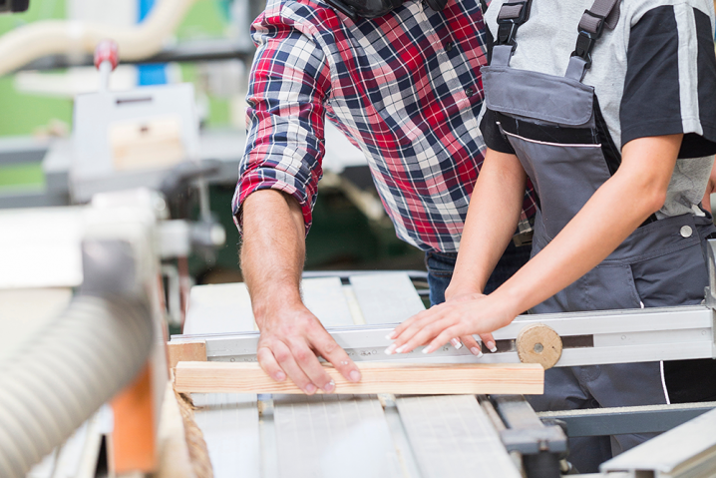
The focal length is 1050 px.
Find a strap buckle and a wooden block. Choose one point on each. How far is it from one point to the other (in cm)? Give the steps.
Strap buckle: at (588, 36), depth ≈ 133.6 cm
Wooden block: at (372, 380), depth ≈ 127.4 cm
Gap in the image plane ≈ 51.0 cm
Depth gap = 133.6 − 127.4 = 6.2 cm
Straight-line distance = √(gap in the image plane² + depth gap²) = √(51.0² + 6.2²) = 51.4 cm
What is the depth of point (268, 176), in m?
1.561
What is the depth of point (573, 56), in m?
1.360
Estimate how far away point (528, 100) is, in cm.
143.3
